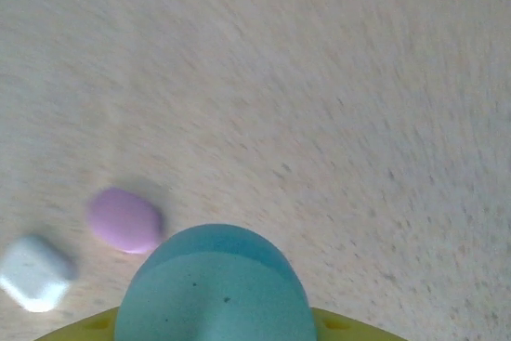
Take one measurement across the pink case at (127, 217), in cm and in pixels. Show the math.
Physical size ≈ 4.2 cm
Opposite edges: (113, 246), (138, 196)
Size in the image = √((138 − 113)² + (246 − 196)²) = 56 px
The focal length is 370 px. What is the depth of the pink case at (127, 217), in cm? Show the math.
Distance from the camera = focal length × physical size / size in the image = 370 × 4.2 / 56 = 27.8 cm
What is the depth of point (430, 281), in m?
0.251
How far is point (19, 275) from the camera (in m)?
0.277
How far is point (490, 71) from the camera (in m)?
0.279
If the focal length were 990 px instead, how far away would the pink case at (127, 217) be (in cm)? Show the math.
Distance from the camera = focal length × physical size / size in the image = 990 × 4.2 / 56 = 74.2 cm
